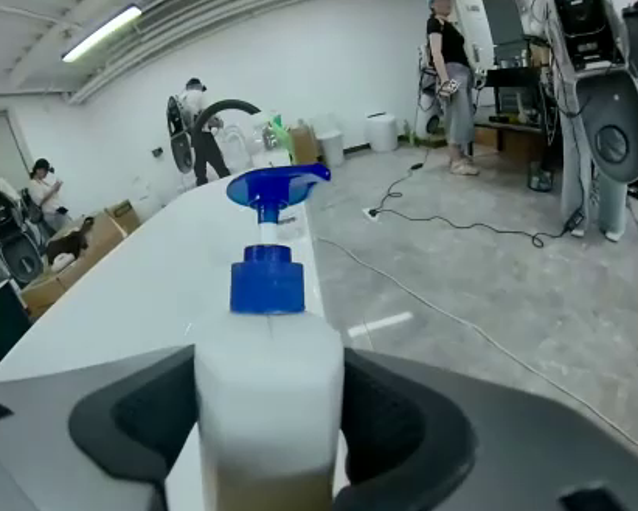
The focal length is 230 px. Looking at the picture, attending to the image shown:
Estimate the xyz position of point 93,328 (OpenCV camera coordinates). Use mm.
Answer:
(-650, 237, 495)

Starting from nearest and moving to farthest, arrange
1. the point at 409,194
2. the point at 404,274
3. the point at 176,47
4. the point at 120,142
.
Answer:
the point at 404,274 → the point at 409,194 → the point at 176,47 → the point at 120,142

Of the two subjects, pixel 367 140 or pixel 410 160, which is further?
pixel 367 140

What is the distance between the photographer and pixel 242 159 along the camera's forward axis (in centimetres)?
339.7

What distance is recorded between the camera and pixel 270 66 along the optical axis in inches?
113.21

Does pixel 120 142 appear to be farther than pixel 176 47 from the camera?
Yes

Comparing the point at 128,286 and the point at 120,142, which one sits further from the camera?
the point at 120,142

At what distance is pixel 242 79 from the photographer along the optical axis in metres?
2.900

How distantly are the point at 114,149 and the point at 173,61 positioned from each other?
188.0cm

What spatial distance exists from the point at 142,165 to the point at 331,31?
3859mm

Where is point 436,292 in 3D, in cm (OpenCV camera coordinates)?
(53.0, 16.9, 104.0)

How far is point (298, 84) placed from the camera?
309.1cm

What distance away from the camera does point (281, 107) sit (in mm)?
3222

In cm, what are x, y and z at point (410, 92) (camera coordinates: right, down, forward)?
(162.0, -263.1, 338.4)

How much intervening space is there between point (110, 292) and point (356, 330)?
933mm

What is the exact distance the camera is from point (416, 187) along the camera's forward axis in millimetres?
2016

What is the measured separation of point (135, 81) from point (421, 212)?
4.473 metres

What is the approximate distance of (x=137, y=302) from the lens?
2.283 ft

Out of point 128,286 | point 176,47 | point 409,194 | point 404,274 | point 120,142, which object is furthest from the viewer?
point 120,142

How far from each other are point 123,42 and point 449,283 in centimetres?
469.3

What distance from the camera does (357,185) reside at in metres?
2.399

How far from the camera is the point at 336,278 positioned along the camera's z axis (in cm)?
127.1

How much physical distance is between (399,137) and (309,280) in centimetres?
414.1
